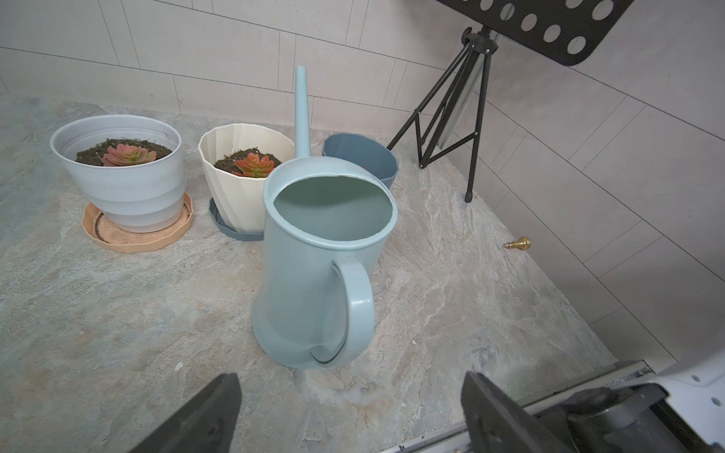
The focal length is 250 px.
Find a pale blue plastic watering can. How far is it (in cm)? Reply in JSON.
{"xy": [330, 257], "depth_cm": 18.8}
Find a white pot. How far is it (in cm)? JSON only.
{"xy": [137, 194], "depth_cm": 31.2}
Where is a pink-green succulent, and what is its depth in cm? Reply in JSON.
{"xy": [127, 154], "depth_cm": 32.7}
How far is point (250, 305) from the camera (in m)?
0.34
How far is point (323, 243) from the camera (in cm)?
17.9
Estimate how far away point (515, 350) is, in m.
0.40
